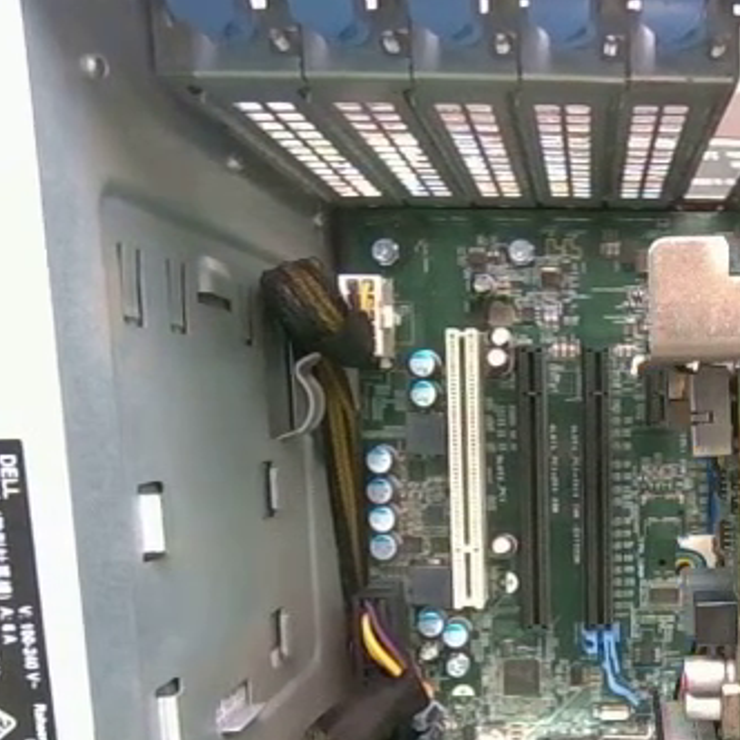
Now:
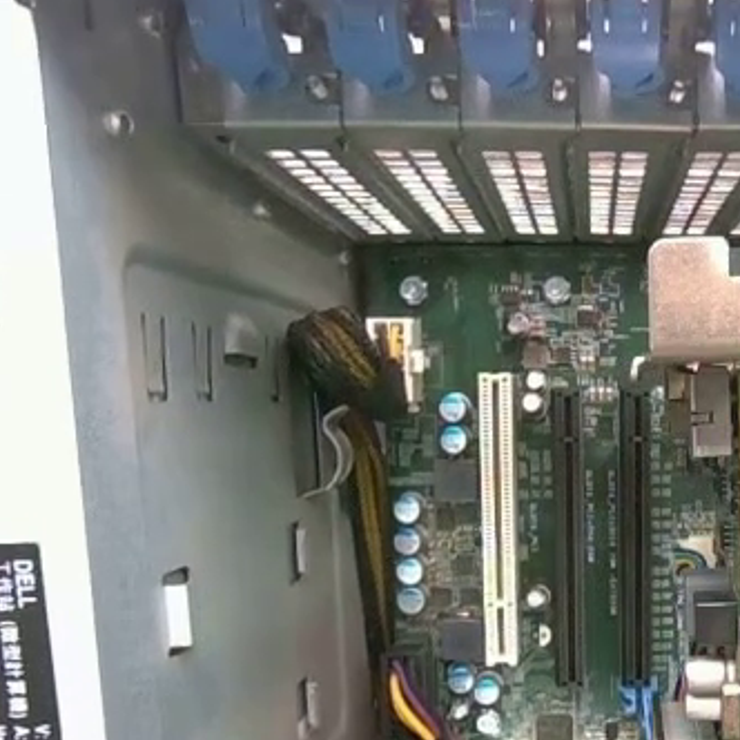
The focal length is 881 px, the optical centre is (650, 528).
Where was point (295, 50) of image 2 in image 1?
[259, 5]
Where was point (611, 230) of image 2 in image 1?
[571, 193]
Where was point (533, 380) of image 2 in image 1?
[499, 336]
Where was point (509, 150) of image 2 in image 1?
[460, 103]
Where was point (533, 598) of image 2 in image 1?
[499, 545]
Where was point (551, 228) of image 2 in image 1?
[514, 191]
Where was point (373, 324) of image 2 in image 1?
[345, 280]
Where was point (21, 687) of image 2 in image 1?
[5, 571]
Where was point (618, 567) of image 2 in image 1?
[581, 517]
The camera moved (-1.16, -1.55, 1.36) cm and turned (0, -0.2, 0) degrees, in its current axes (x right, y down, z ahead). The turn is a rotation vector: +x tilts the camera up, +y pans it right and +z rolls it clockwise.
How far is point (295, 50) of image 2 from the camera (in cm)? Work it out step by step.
In image 1: (259, 5)
Lens distortion: too large to triangulate
Depth by eye ≈ 14.3 cm
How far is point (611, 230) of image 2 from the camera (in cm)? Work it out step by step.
In image 1: (571, 193)
Lens distortion: small
Corrected for the turn = (571, 193) rotated by (0, 0.2, 0) degrees = (574, 193)
Parallax in x = 574 - 611 = -37 px
Pixels from centre = 574 - 650 = -76 px
Depth = (focal length × move right - pixels from centre × move ahead) / parallax = (881 × (-1.16) - (-76) × 1.36) / (-37) = (-1021.96 - (-103.36)) / (-37) = -918.6 / (-37) = 24.8 cm
